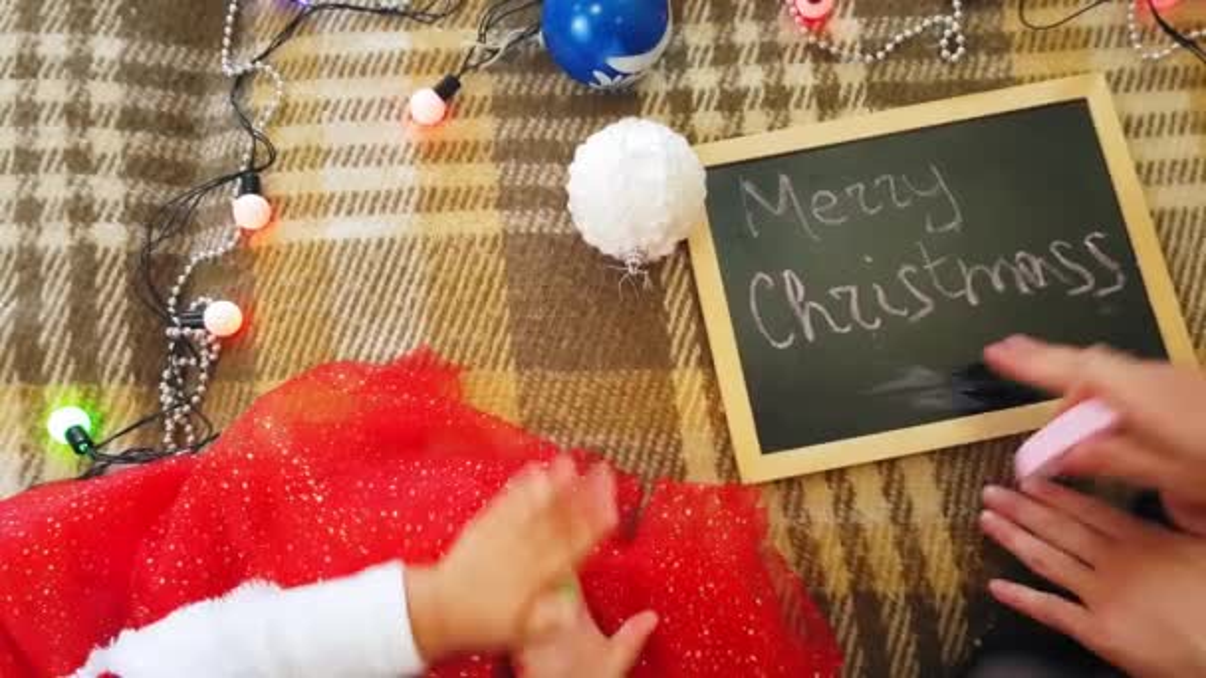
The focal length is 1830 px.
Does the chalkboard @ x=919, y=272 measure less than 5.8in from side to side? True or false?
false
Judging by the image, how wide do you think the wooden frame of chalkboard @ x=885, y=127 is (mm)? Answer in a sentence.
Edge to edge, the wooden frame of chalkboard @ x=885, y=127 spans 280mm.
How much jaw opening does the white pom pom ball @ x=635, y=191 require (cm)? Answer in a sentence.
From the image, the width of the white pom pom ball @ x=635, y=191 is estimated at 8cm.
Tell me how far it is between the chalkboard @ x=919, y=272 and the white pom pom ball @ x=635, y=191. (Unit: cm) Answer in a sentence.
The direct distance between the chalkboard @ x=919, y=272 and the white pom pom ball @ x=635, y=191 works out to 19cm.
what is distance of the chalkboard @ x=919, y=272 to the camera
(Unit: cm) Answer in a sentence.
The distance between the lens and the chalkboard @ x=919, y=272 is 110cm.
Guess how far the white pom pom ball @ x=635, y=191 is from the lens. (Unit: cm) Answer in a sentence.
Looking through the camera, the white pom pom ball @ x=635, y=191 is about 105cm away.
